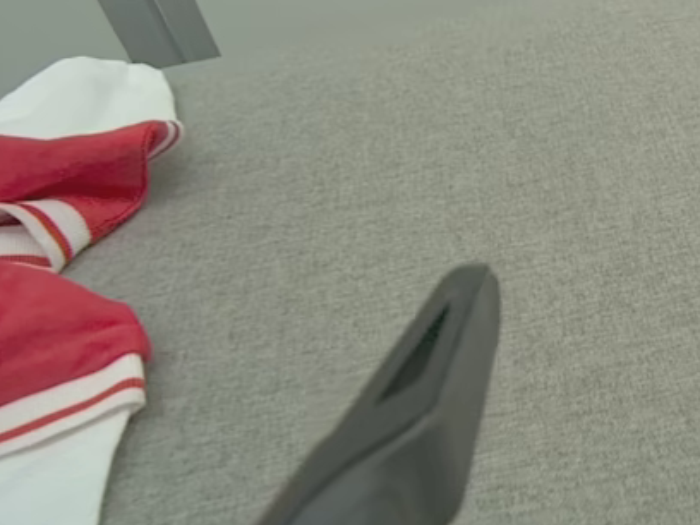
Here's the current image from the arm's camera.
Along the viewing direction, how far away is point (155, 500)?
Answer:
230 mm
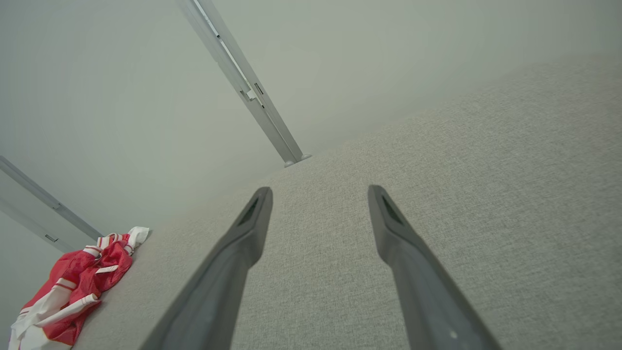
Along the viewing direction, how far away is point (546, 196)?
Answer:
193 mm
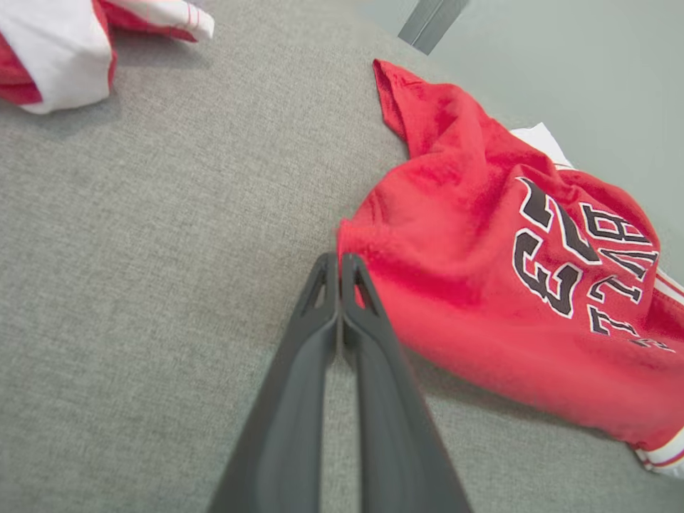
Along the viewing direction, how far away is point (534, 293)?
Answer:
226 mm
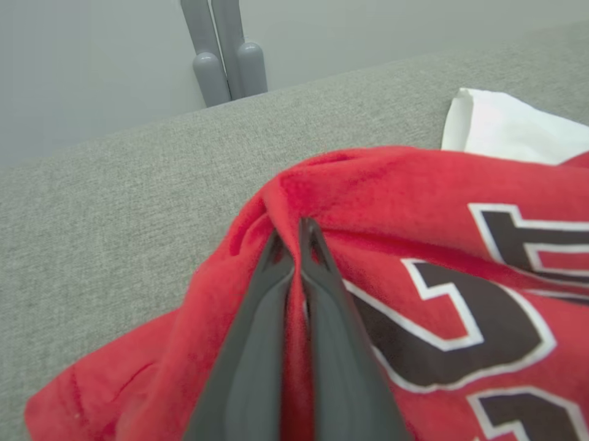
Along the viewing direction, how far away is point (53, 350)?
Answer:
112 mm
